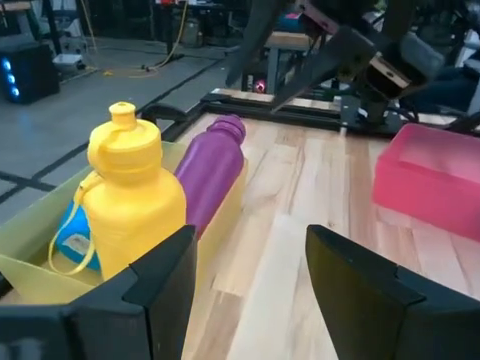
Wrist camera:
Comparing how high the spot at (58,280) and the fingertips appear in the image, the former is lower.
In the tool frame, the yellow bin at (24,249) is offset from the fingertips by 8.5 in to the left, 4.7 in down and 7.3 in forward.
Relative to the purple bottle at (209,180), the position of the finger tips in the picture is lower.
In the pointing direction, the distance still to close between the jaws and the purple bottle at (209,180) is 9.5 in.
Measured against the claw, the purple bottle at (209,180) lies left.
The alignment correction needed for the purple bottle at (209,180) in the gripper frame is 1.2 in to the left and 2.5 in down.
